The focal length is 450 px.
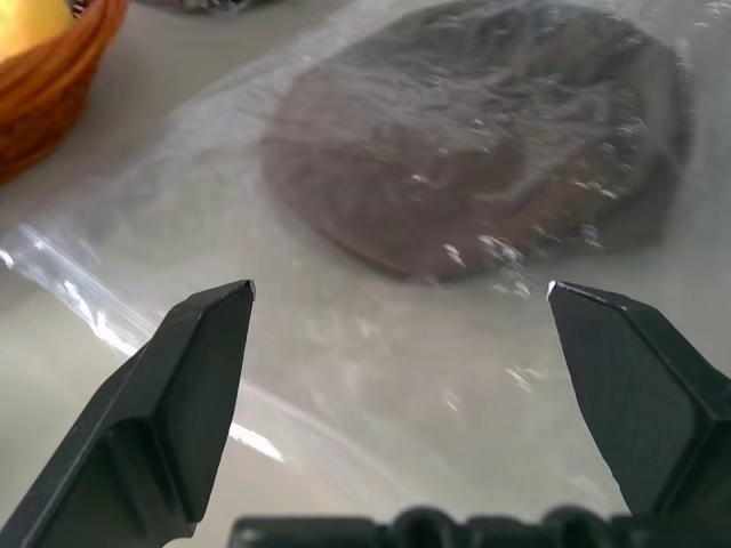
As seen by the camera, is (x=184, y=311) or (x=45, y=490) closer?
(x=45, y=490)

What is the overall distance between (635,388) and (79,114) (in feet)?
0.941

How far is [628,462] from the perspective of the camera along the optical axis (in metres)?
0.074

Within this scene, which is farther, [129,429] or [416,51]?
[416,51]

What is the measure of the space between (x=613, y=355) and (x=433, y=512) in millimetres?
43

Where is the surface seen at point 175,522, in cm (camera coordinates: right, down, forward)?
(-3.0, 3.8, 6.9)

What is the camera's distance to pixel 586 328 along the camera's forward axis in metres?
0.089

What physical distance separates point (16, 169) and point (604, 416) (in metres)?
0.279

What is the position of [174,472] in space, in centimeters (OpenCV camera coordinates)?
(-2.8, 2.8, 6.4)

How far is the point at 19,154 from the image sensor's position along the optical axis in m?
0.223

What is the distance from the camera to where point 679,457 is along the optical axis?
6.3cm

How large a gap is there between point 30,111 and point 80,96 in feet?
0.104

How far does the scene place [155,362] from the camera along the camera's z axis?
0.066 meters

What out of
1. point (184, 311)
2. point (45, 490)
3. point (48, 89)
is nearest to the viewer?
point (45, 490)

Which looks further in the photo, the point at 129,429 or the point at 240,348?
the point at 240,348

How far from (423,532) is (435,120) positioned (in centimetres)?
17.1

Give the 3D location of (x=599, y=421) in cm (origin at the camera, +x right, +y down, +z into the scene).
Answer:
(4.4, 2.8, 8.4)

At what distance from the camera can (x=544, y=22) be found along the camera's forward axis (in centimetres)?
20.6

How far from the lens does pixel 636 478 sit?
72mm

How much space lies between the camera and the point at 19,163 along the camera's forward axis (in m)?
0.226

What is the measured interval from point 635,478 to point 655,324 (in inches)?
1.01

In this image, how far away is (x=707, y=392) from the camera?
0.062 m

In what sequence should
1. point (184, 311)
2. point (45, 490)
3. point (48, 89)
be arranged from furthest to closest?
point (48, 89) > point (184, 311) > point (45, 490)
